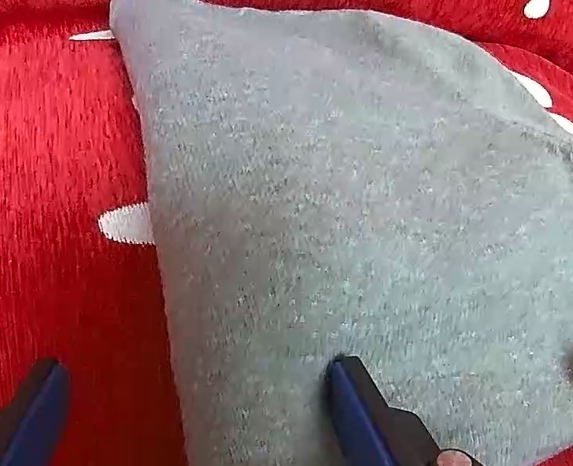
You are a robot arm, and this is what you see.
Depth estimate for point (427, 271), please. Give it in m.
It's about 0.14 m away.
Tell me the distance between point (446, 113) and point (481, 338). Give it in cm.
It comes to 11 cm.
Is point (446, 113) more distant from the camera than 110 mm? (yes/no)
Yes.
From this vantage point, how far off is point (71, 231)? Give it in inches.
The depth is 7 in.
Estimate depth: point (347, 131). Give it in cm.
That's 18 cm.
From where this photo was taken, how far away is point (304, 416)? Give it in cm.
Around 11 cm.
